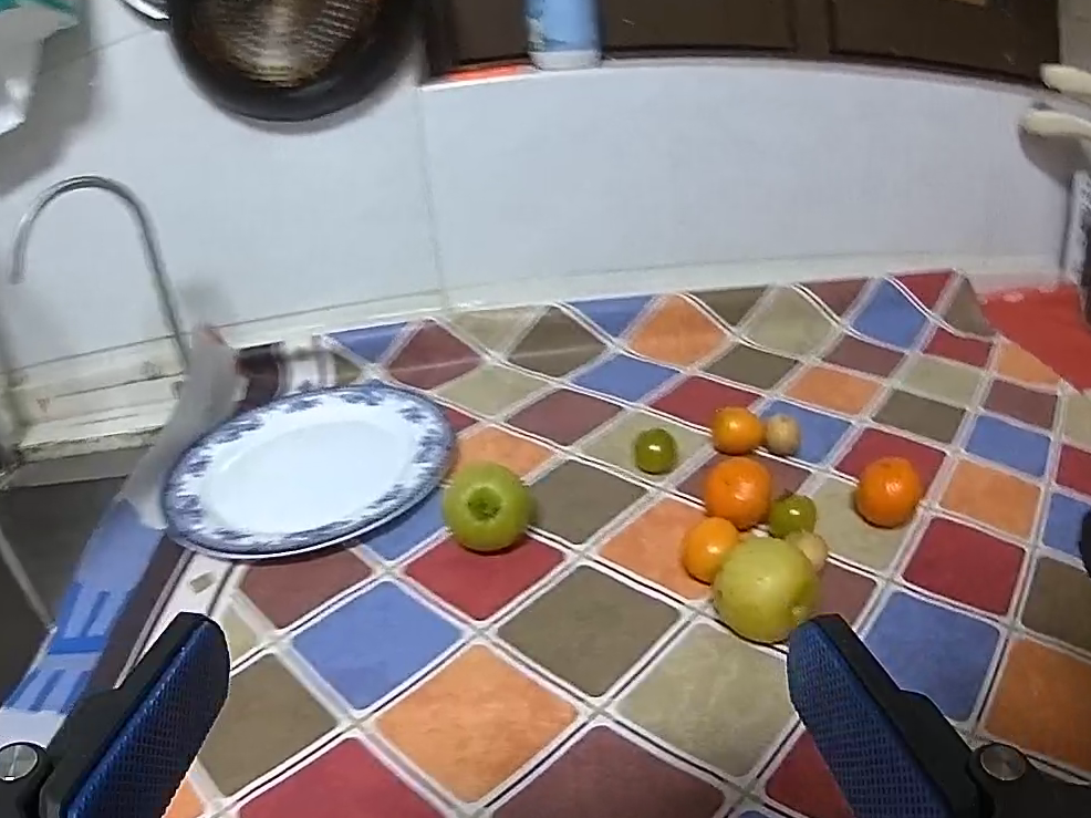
Input: If a push sent the green apple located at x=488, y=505 sliding away from the small fruit located at x=739, y=490, which direction would it head from the camera's viewpoint, left or right?
Output: left
Input: If the wrist camera were aimed at the small fruit located at x=739, y=490, which way should it pan to aim at the green apple, left or right?
Output: left
Input: Suppose the curved metal faucet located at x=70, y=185 and the green apple were shifted, keeping their distances from the camera, so it looked straight through both. Which would be at the back, the curved metal faucet or the green apple?
Output: the curved metal faucet
Input: Moving the curved metal faucet the greatest distance sideways to touch a side border, which border, left or right, would it touch?
Output: right
